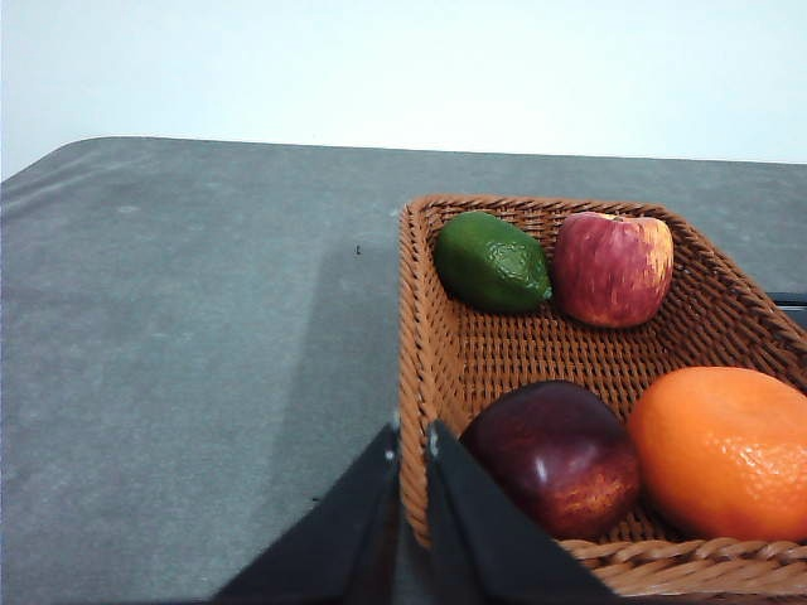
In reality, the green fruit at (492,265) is fifty-seven millimetres wide.
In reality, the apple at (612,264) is sixty-nine millimetres wide.
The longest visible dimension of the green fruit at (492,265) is eighty-one millimetres.
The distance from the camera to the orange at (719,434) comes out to two hundred eleven millimetres.
